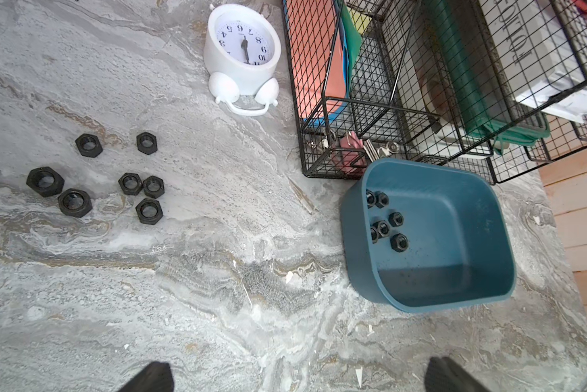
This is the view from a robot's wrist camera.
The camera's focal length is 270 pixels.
Q1. Give the two-axis move, ignoring depth, that centers the gripper on the white alarm clock at (242, 51).
A1. left: 2.6 inches / up: 4.1 inches

Q2. how far forward along the gripper's axis is the white alarm clock at (242, 51) relative to the finger tips
A2. 12.0 inches

Q3. Is the separation between the teal storage box at (448, 251) and the tool tip below 34 inches?
A3. yes

